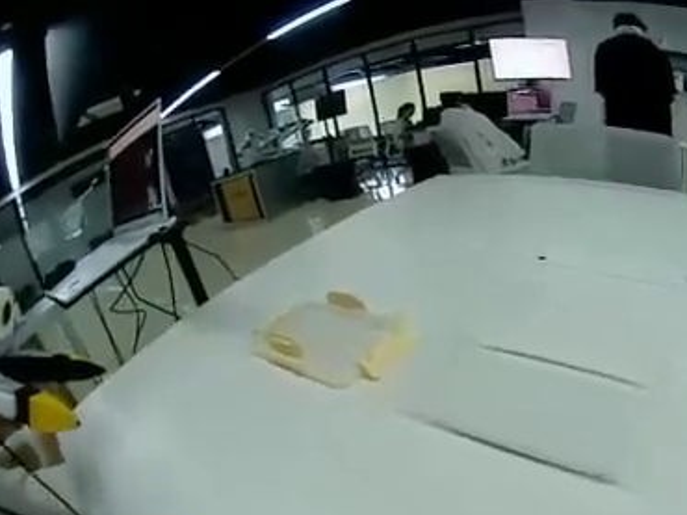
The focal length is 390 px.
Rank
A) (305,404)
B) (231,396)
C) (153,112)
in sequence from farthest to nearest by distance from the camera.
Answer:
1. (153,112)
2. (231,396)
3. (305,404)

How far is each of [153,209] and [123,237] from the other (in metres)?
0.157

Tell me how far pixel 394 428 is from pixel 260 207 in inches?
193.14

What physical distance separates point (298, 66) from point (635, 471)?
6551 millimetres

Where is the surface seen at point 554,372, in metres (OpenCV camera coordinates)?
(0.179, 0.093, 0.289)

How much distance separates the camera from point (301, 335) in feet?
1.478

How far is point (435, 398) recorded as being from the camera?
303 millimetres

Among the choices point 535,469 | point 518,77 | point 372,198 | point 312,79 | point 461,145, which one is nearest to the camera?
point 535,469

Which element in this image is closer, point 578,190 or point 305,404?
point 305,404

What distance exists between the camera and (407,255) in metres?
0.621

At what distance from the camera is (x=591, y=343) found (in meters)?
0.310

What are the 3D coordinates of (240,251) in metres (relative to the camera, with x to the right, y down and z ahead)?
(-1.067, -0.094, 4.003)

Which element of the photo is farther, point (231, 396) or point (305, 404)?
point (231, 396)

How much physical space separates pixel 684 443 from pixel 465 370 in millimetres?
200

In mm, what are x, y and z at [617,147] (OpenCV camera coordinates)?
(697, -348, 847)

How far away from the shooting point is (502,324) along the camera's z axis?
1.243 feet

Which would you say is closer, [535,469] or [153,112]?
[535,469]

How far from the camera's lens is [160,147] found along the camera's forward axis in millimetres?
673

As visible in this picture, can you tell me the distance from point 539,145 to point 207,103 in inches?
238.94

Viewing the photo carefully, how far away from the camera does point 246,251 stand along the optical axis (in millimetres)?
3897

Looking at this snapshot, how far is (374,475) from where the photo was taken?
245mm

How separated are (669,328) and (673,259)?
20.4 cm

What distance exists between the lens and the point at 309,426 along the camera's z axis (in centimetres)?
31.3
